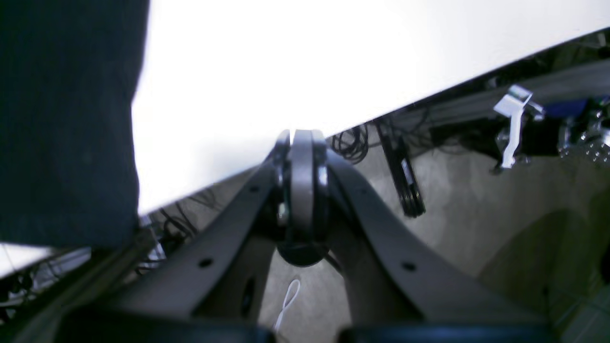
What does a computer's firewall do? It monitors network traffic and blocks connections that its rules don't allow.
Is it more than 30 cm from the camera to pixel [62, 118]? no
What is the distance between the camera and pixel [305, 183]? 8.9 cm
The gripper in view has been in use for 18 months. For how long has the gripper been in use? The gripper has been in use for 18 months.
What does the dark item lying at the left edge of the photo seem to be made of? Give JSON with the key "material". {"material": "fabric"}
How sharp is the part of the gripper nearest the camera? Blurry and out of focus
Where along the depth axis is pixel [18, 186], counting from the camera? 12.8 cm
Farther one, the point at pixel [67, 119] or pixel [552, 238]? pixel [552, 238]
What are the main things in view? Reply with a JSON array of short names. ["white tabletop", "dark cloth", "black gripper", "cables", "grey floor"]
